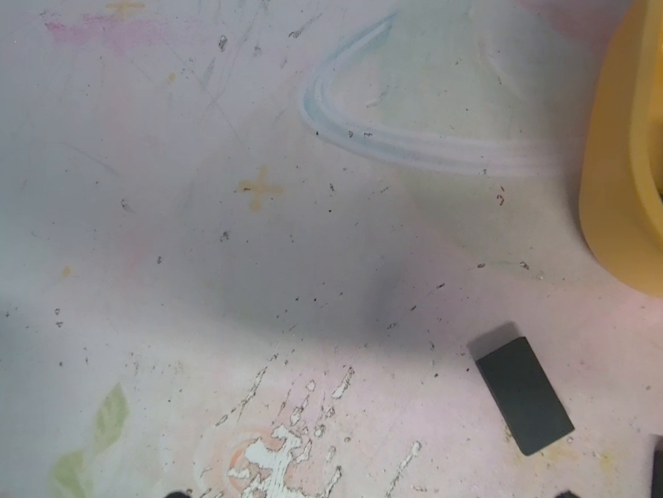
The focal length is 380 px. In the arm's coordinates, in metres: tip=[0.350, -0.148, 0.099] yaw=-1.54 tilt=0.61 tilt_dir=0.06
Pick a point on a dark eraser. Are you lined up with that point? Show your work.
Dark eraser: pixel (524, 402)
Spot straight below the gripper: (382, 412)
Gap right in the image: about 0.065 m
Gap up in the image: about 0.006 m
Image right, in the arm's axes = (cos(yaw), sin(yaw)) = (cos(-1.54), sin(-1.54)) = (0.031, -1.000)
Image up, in the arm's axes = (-sin(yaw), cos(yaw)) = (1.000, 0.031)
Move = gap right * image right + gap up * image up = 0.065 * (0.031, -1.000) + 0.006 * (1.000, 0.031) = (0.008, -0.065) m
Goal = tip + move = (0.350, -0.148) + (0.008, -0.065) = (0.358, -0.213) m
Length of the move = sqrt(0.008^2 + (-0.065)^2) = 0.065 m
Lined up (within 0.02 m)? 0.065 >= 0.02, so no
